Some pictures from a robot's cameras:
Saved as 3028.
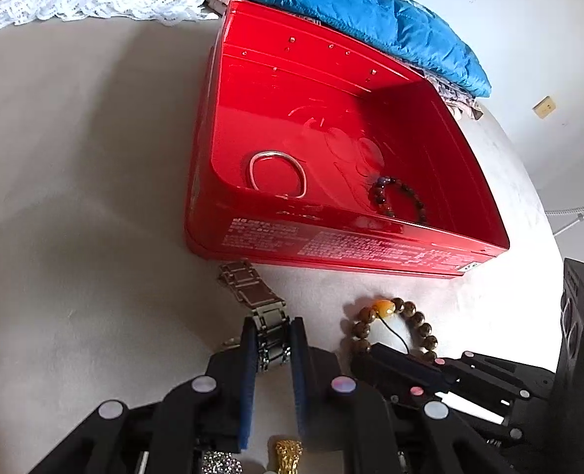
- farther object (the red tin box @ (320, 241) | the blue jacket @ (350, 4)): the blue jacket
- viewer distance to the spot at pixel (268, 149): 228 millimetres
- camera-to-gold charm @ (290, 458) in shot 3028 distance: 131 millimetres
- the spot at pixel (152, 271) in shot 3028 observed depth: 150 millimetres
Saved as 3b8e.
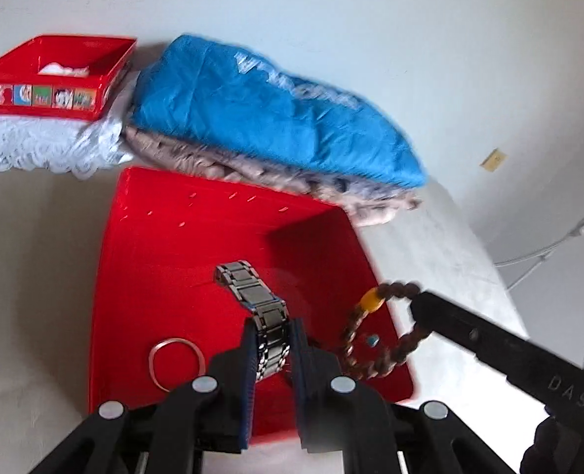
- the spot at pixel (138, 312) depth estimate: 229 millimetres
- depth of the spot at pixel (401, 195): 531 millimetres
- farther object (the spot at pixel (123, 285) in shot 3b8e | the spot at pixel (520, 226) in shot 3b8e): the spot at pixel (520, 226) in shot 3b8e
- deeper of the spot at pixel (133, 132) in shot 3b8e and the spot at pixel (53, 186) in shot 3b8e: the spot at pixel (133, 132) in shot 3b8e
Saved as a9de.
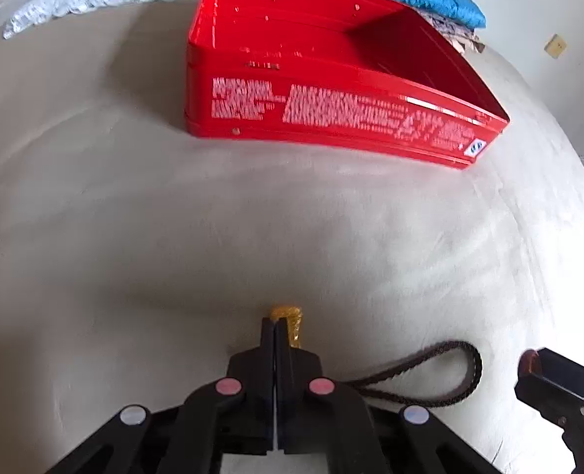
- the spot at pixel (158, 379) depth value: 116 millimetres
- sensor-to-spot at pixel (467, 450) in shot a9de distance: 50 millimetres
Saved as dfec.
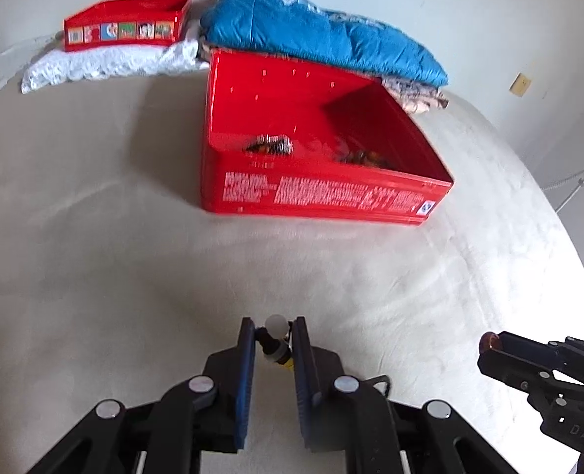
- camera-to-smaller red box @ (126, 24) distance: 369 millimetres
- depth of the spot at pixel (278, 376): 189 millimetres
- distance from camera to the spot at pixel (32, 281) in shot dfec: 169 millimetres
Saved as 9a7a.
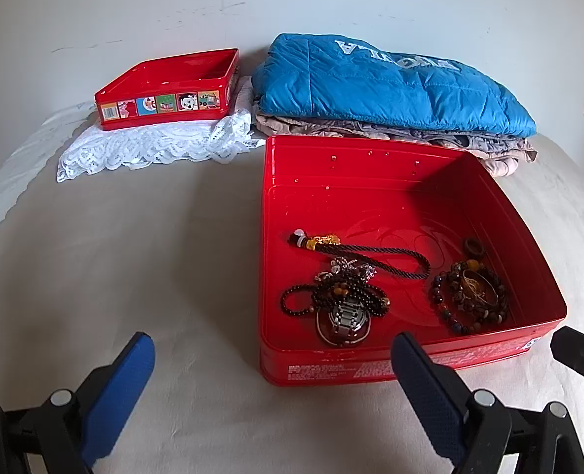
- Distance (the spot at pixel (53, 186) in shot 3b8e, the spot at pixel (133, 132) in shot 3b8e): 127 millimetres
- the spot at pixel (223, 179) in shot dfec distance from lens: 227 millimetres
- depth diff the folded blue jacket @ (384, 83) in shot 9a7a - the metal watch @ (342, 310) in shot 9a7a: 155 millimetres
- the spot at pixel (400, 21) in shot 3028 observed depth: 341 millimetres
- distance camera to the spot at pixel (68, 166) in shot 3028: 151 millimetres
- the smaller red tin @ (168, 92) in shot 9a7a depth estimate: 397 millimetres
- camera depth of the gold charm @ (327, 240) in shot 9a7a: 288 millimetres
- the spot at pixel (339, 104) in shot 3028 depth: 307 millimetres
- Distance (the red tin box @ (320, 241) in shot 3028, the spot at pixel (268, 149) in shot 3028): 103 millimetres
